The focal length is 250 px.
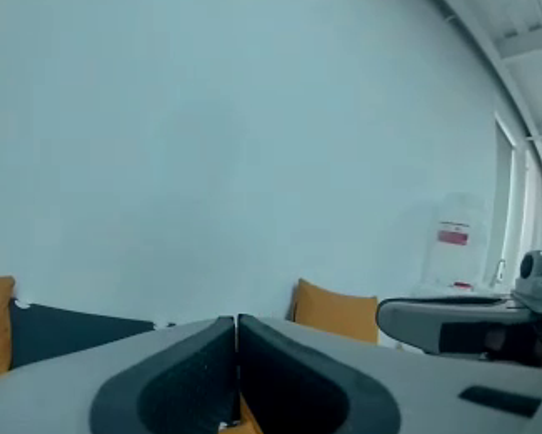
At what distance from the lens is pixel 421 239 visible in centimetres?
115.8

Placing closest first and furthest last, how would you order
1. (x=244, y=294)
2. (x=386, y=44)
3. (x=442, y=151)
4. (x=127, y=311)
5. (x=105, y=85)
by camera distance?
(x=105, y=85) < (x=127, y=311) < (x=244, y=294) < (x=386, y=44) < (x=442, y=151)

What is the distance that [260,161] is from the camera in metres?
0.731

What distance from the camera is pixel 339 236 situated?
0.899 meters

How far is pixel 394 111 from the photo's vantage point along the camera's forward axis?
100.9 centimetres

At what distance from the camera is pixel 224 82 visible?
0.655 meters

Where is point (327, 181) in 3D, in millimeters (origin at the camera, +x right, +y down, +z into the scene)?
(194, -120, 855)

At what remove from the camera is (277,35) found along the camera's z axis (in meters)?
0.722

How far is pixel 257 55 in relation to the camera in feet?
2.281

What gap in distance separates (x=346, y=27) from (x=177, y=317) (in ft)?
3.972

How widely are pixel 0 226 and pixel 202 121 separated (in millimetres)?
605

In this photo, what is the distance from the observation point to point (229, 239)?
0.706 m

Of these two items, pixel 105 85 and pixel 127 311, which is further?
pixel 127 311

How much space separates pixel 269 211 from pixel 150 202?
344 mm

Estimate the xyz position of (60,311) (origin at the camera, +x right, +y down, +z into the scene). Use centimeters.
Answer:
(-50.3, 24.8, 47.5)

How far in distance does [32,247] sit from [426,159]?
1540 millimetres

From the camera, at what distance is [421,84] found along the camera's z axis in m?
1.114

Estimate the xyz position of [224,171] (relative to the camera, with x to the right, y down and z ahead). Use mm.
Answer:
(-128, -127, 681)

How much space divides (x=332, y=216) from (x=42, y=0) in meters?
1.127

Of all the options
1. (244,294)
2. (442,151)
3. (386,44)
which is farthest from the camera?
(442,151)

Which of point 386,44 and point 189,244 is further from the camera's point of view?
point 386,44

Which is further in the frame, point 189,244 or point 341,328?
point 341,328

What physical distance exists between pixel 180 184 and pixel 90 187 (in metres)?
0.232
